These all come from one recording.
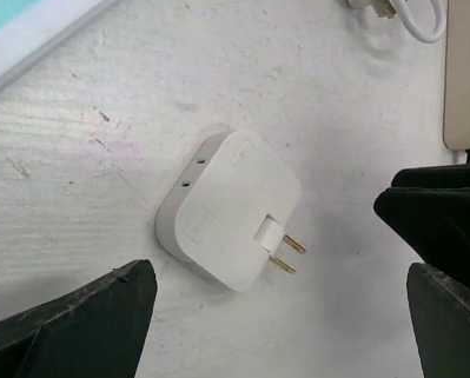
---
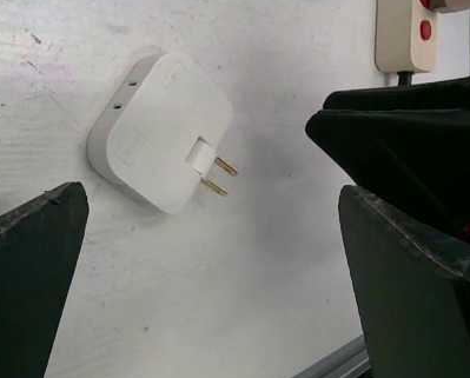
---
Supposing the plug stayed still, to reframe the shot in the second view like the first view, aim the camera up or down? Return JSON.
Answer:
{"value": "up"}
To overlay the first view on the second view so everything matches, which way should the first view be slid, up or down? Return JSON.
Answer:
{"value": "up"}
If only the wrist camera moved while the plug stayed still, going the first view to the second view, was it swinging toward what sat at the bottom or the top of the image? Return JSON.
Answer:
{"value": "the bottom"}
